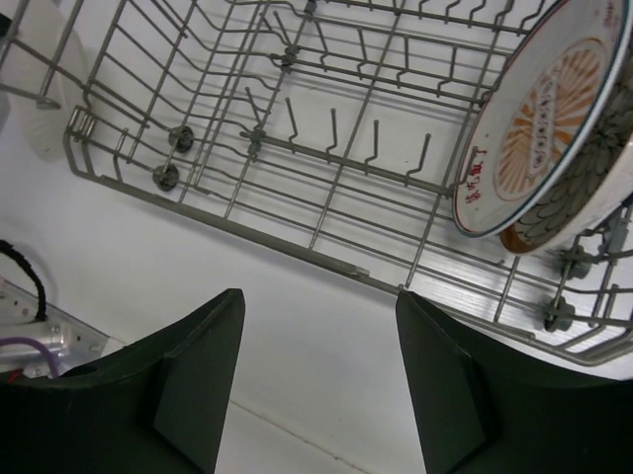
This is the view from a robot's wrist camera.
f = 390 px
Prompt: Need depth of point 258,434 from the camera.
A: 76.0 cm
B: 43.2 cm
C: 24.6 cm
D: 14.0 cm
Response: B

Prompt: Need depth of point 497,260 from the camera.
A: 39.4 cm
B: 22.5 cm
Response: A

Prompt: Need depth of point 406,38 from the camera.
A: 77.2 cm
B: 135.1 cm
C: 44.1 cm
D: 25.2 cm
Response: C

